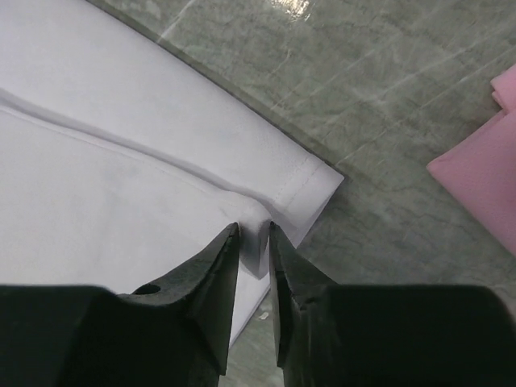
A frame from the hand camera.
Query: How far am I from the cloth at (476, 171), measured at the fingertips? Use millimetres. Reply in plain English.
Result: The cloth at (476, 171) is located 95 mm from the end effector's fingertips.
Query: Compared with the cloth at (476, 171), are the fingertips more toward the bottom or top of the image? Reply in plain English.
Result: The fingertips are closer to the bottom edge than the cloth at (476, 171).
